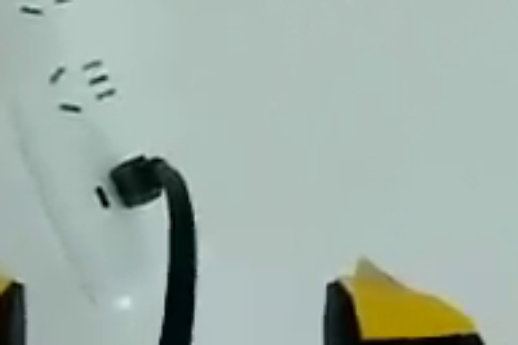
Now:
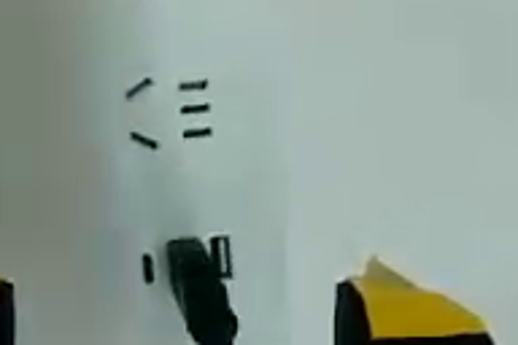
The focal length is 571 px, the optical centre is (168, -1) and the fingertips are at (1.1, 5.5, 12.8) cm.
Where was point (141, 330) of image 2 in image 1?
[110, 251]
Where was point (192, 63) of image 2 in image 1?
[89, 51]
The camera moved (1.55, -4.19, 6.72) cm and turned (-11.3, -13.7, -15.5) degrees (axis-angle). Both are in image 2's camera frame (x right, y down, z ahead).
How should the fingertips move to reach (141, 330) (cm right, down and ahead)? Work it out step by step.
Match in image 1: (110, 251)
Lens distortion: too large to triangulate
Depth ≈ 13.9 cm
Right of the camera ≈ -0.8 cm
Down from the camera ≈ 9.2 cm
Offset = (right, down, depth) − fingertips = (-0.8, 9.2, 13.9) − (1.1, 5.5, 12.8) = (-1.9, 3.7, 1.1) cm
Between the fingers? no
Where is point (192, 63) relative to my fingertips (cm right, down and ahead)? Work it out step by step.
Match in image 1: (89, 51)
Lens distortion: small
Corrected for the turn = (89, 51) rotated by (11.3, 13.7, 15.5) degrees = (229, -66)
Shift in y = -66 − 63 = -129 px
Pixels from centre = -66 − (-1) = -65 px
Depth = (focal length × move down − pixels from centre × move ahead) / shift = (571 × (-4.19) − (-65) × 6.72) / (-129) = (-2392.49 − (-436.8)) / (-129) = -1955.69 / (-129) = 15.2 cm
Right of the camera = (x − centre x) × depth / focal length = (192 − 168) × 15.2 / 571 = 0.6 cm
Down from the camera = (y − centre y) × depth / focal length = (63 − (-1)) × 15.2 / 571 = 1.7 cm
Offset = (right, down, depth) − fingertips = (0.6, 1.7, 15.2) − (1.1, 5.5, 12.8) = (-0.5, -3.8, 2.4) cm
Between the fingers? no
